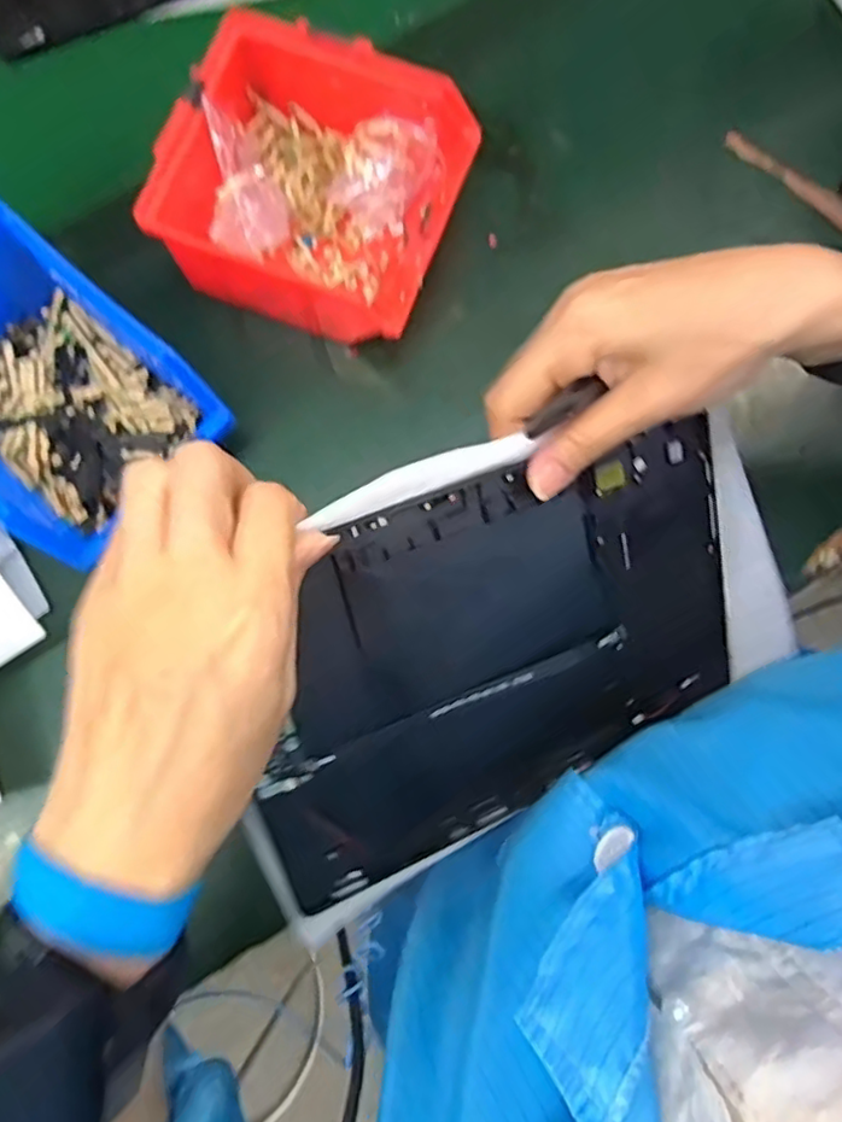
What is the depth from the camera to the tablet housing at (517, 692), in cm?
31.9
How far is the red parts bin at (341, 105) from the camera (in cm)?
36.5
